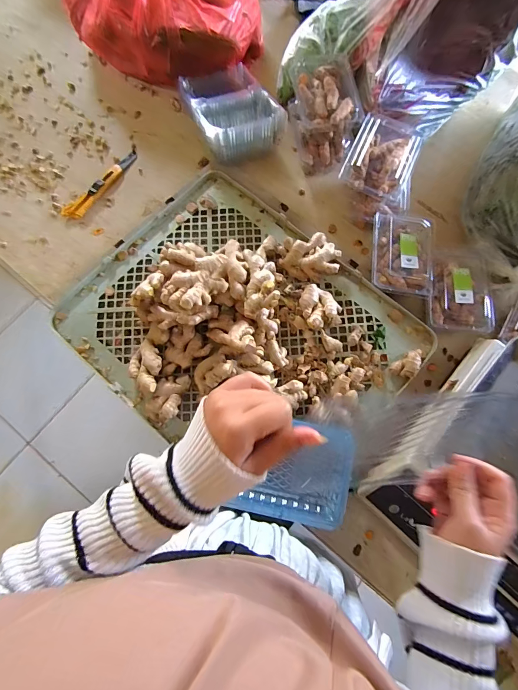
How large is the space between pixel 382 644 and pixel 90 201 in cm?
78.7

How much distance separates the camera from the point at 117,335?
55.1 centimetres

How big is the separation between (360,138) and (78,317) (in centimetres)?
53.7

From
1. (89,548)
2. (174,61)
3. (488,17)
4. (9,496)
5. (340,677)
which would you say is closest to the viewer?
(340,677)

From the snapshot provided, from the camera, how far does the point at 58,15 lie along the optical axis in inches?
27.82

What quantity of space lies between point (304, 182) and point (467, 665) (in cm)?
68.9

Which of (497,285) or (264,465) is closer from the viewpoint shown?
(264,465)

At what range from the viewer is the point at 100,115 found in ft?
2.17

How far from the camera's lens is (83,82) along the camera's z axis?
0.68 m

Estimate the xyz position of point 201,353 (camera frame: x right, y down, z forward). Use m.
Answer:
(-0.087, 0.013, 0.519)

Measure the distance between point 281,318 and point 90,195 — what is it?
420 mm

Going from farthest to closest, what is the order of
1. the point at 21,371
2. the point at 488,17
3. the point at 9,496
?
1. the point at 21,371
2. the point at 9,496
3. the point at 488,17

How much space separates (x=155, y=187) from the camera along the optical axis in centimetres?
64.8

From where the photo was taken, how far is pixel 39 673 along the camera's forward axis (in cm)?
16.5

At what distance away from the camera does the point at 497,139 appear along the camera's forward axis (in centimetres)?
56.5

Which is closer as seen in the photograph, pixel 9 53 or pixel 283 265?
pixel 283 265

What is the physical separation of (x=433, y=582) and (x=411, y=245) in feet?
1.45

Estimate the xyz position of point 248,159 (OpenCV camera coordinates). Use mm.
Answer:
(-19, -361, 650)

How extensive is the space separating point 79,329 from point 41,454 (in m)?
0.90

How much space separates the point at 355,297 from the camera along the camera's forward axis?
55.5 cm

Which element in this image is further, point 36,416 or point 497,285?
point 36,416

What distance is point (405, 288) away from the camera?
53.3 cm

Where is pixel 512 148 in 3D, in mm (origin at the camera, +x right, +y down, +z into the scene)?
(402, -311, 520)
